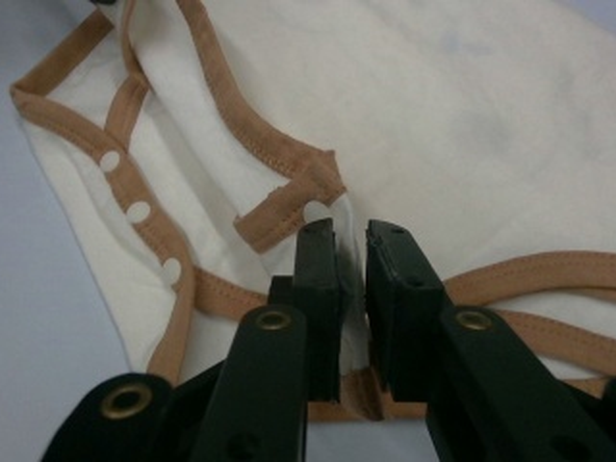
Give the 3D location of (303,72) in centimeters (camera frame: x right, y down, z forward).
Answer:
(-0.2, -7.1, 18.6)

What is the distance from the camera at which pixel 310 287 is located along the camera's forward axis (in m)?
0.075

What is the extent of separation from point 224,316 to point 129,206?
0.198 ft

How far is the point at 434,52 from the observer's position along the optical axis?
187 millimetres

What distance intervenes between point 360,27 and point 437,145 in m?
0.073

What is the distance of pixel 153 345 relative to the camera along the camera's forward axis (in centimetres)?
13.6

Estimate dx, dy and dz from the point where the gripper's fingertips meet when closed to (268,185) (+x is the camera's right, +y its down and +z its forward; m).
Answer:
(-0.023, -0.023, 0.022)

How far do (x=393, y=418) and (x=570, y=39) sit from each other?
18.5cm

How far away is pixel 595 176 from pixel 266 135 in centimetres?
12.5

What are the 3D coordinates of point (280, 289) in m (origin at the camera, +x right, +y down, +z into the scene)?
(-0.005, 0.012, 0.083)

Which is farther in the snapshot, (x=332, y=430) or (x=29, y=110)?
(x=29, y=110)

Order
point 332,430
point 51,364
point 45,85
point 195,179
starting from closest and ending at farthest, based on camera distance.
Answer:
point 332,430
point 51,364
point 195,179
point 45,85

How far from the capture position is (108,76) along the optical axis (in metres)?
0.189

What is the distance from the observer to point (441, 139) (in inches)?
6.55

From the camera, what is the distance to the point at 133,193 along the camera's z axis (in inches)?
6.30

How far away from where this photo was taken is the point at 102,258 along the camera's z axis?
0.497ft

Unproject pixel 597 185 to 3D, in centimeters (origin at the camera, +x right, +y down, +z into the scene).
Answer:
(10.9, -1.7, 15.4)

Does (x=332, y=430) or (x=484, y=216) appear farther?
(x=484, y=216)

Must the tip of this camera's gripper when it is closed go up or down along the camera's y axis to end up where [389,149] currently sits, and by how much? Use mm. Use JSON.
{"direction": "up", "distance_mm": 41}

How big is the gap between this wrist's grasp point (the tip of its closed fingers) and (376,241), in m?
0.021

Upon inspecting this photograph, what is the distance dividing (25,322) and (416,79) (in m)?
0.177

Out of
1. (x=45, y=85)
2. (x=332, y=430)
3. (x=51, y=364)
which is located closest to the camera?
(x=332, y=430)

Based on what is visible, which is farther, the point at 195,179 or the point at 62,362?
the point at 195,179

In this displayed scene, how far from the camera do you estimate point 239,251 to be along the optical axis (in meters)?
0.143

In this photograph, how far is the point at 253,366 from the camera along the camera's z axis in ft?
0.189

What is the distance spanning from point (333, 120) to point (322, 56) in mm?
37

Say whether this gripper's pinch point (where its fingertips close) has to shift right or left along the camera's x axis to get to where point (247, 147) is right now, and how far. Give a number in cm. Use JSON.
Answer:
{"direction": "left", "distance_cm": 3.2}
